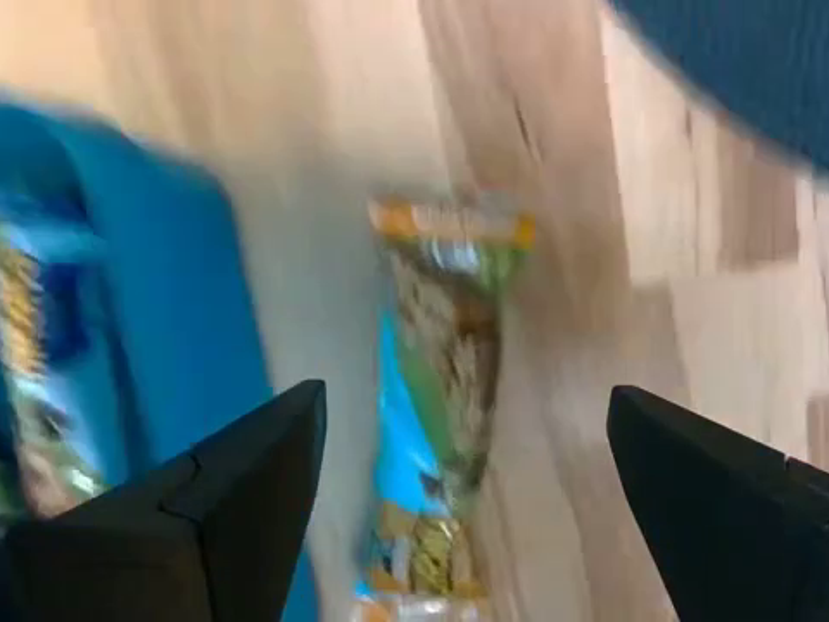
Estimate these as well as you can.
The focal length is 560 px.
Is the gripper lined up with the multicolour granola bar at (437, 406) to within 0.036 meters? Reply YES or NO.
YES
